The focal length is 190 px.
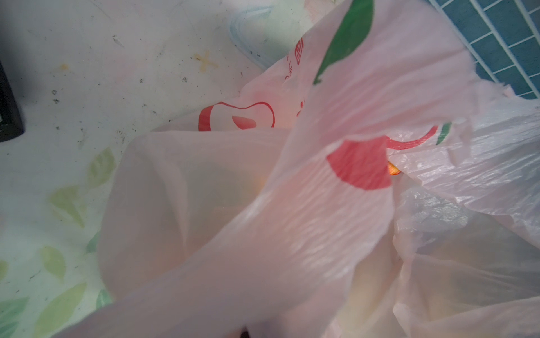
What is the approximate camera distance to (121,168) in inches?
6.10

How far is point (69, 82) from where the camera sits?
5.86 inches

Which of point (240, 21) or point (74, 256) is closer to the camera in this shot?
point (74, 256)

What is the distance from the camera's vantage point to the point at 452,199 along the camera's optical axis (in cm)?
14.7

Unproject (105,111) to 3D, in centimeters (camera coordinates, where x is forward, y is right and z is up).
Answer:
(15.7, -13.2, 5.5)

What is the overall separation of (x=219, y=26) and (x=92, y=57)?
12.0cm

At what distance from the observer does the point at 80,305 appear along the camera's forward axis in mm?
145

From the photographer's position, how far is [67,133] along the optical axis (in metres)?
0.15

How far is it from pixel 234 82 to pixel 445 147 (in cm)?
19.1

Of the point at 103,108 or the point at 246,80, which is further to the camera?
the point at 246,80

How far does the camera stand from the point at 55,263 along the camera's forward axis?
14.1cm

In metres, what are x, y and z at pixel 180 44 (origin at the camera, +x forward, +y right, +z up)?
(0.184, -0.082, 0.125)

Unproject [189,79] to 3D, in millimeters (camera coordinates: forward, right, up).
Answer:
(186, -74, 94)

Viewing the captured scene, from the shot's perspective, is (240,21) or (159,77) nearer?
(159,77)

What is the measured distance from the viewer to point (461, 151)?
13.0cm

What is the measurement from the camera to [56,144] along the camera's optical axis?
0.472ft

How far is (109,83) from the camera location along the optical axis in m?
0.16

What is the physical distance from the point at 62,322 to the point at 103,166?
0.369ft

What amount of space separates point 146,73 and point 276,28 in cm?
16.1

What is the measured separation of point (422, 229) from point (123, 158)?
276mm

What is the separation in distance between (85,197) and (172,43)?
0.487 ft
